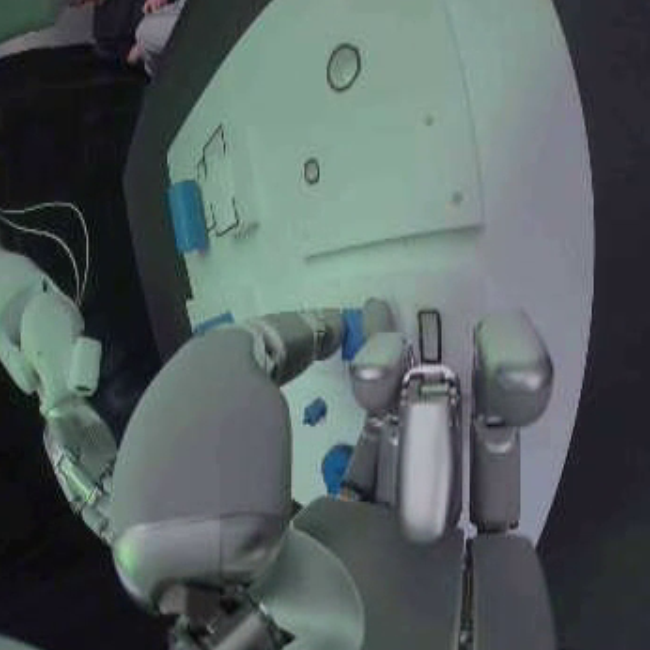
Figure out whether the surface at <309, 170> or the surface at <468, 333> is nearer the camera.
the surface at <468, 333>
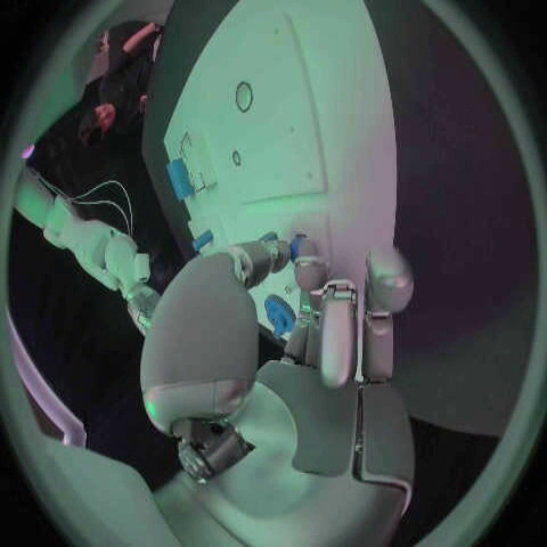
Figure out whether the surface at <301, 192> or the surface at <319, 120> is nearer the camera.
the surface at <319, 120>
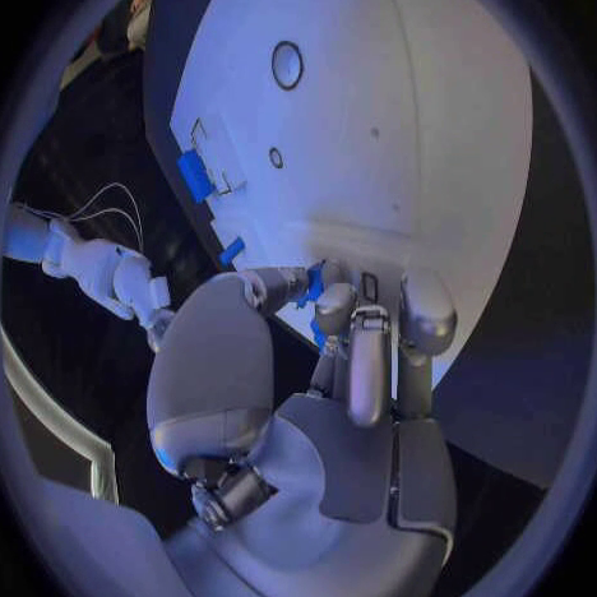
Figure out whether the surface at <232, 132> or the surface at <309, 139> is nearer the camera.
the surface at <309, 139>
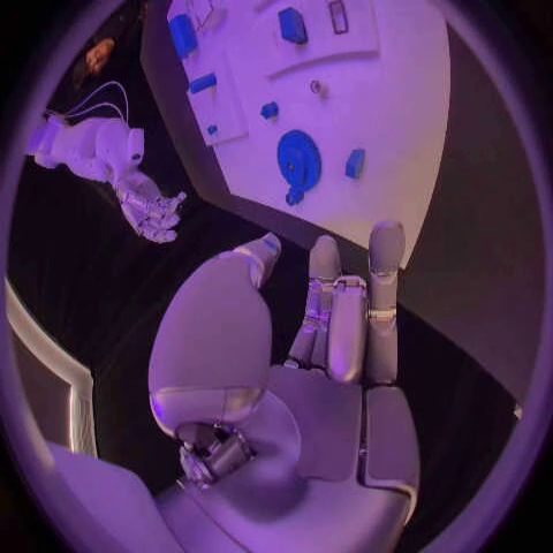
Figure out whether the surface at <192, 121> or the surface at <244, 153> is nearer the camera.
the surface at <244, 153>
